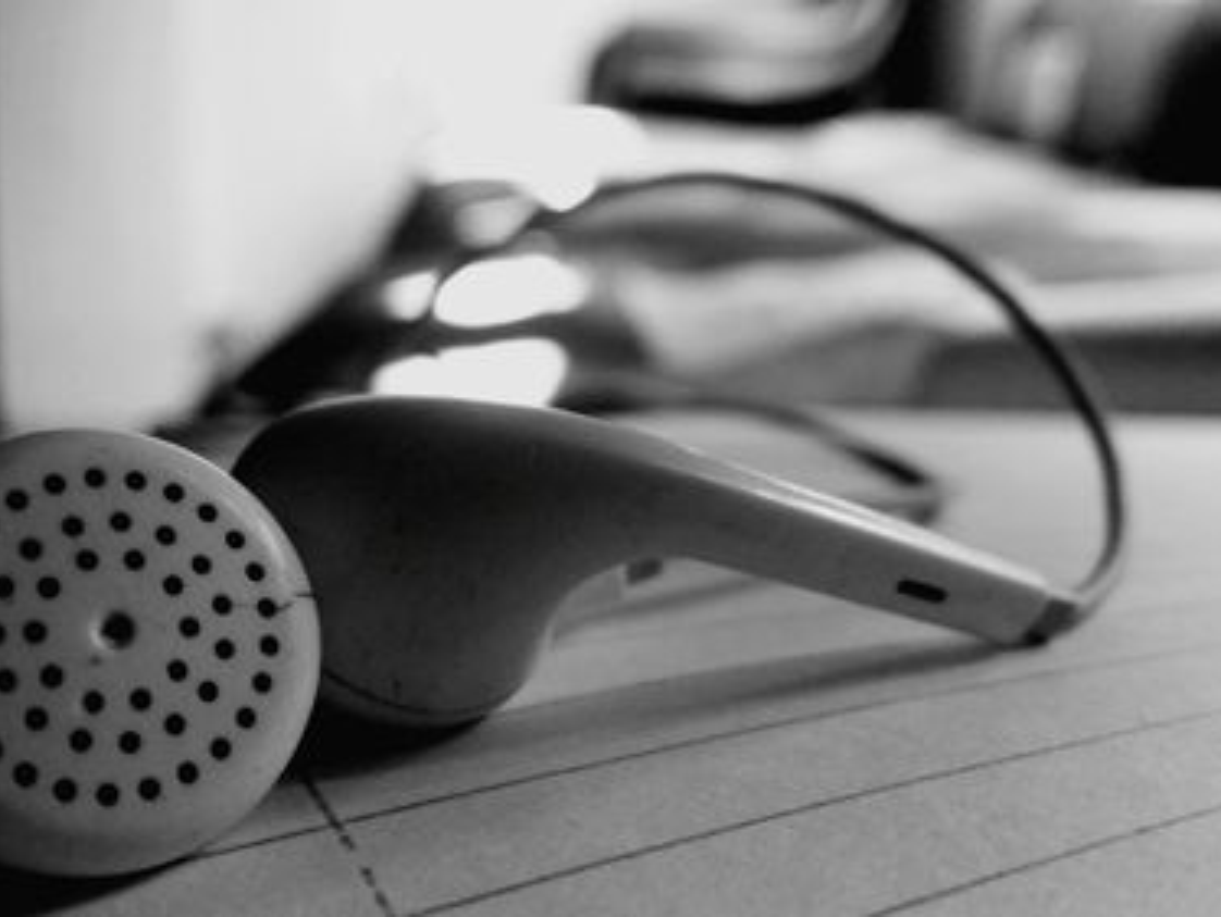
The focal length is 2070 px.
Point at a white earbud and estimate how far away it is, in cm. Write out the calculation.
Location: (546, 523)
Edges: (285, 530), (1049, 589)
Span in the image = √((1049 − 285)² + (589 − 530)²) = 766 px
Actual span ≈ 3.0 cm
Depth = focal length × actual span ÷ span in the image = 2070 × 3.0 ÷ 766 = 8.1 cm
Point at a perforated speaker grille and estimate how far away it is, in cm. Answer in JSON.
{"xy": [83, 651], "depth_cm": 7.1}
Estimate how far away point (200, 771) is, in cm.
7.2
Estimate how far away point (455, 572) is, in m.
0.081
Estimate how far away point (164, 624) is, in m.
0.072
